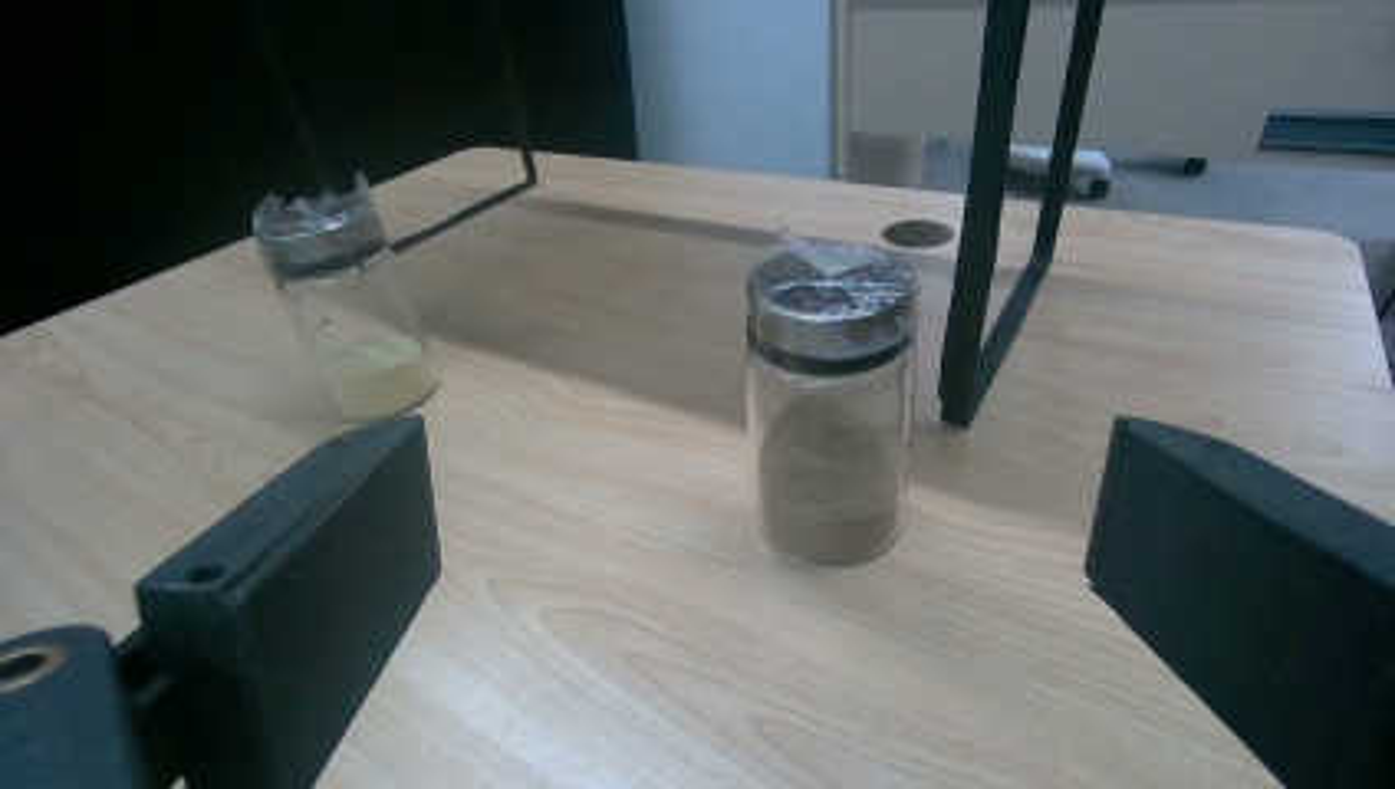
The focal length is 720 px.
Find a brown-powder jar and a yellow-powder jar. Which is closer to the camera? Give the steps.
Brown-powder jar: pixel (827, 412), depth ≈ 25.2 cm
Yellow-powder jar: pixel (343, 304), depth ≈ 38.0 cm
Comparison: 25.2 < 38.0
Answer: brown-powder jar
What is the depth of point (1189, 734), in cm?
22.5
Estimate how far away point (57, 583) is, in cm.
33.0
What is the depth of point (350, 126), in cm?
127.2
